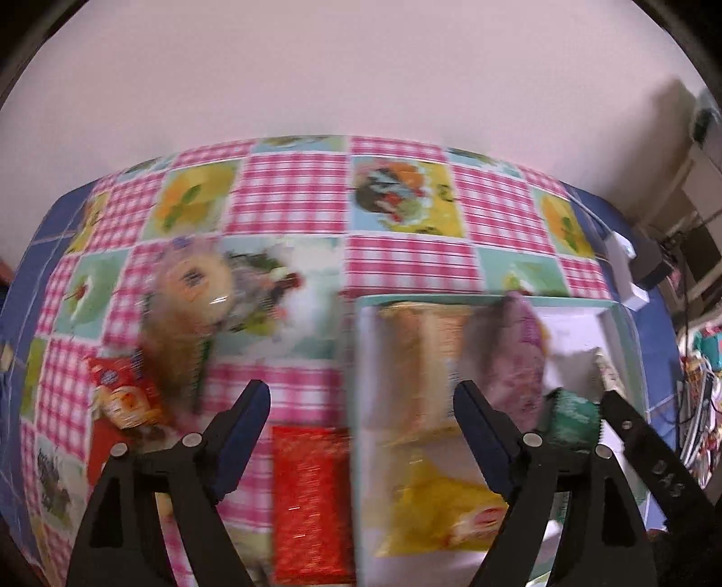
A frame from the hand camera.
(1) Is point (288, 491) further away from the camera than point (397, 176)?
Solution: no
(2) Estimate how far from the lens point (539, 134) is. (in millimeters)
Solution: 279
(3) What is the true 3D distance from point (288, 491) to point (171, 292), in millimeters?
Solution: 159
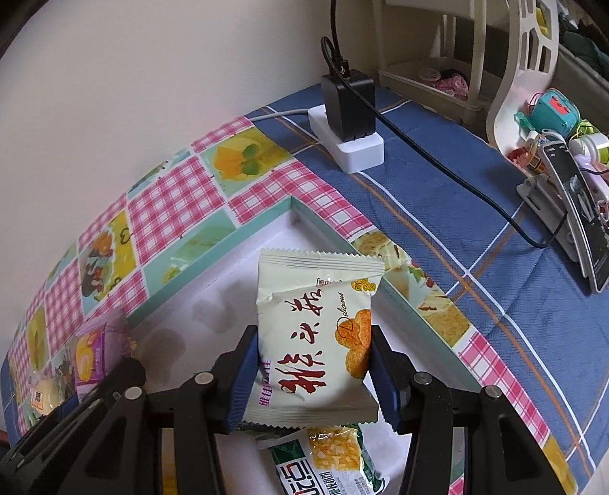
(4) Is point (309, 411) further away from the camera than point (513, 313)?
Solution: no
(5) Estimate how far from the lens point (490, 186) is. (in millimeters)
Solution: 208
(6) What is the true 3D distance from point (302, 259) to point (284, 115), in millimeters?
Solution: 299
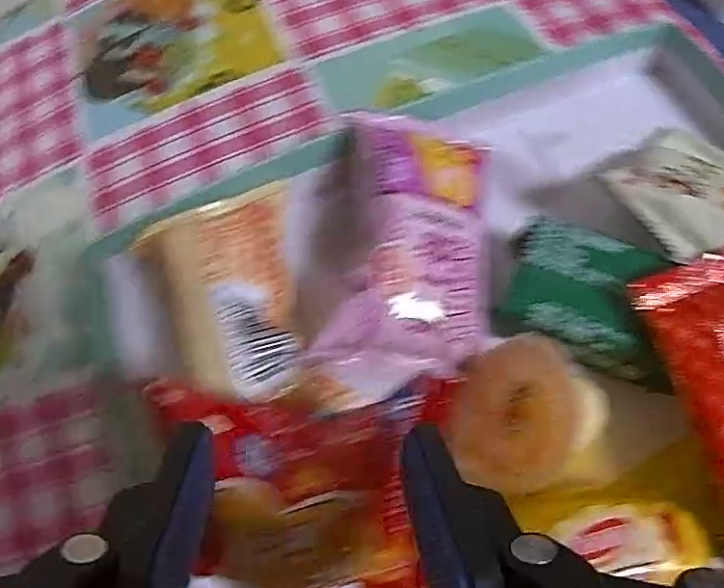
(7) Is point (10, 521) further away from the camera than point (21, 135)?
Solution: no
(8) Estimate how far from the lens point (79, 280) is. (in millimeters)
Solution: 251
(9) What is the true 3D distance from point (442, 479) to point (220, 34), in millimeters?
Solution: 282
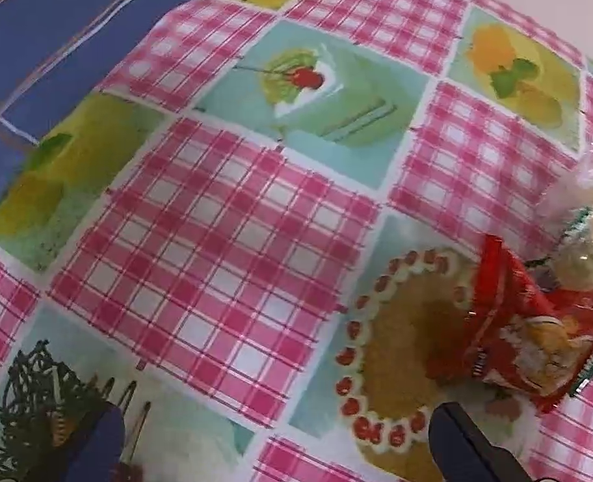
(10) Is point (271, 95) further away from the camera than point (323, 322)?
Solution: yes
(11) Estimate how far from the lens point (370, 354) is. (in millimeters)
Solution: 167
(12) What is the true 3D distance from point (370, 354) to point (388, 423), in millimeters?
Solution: 31
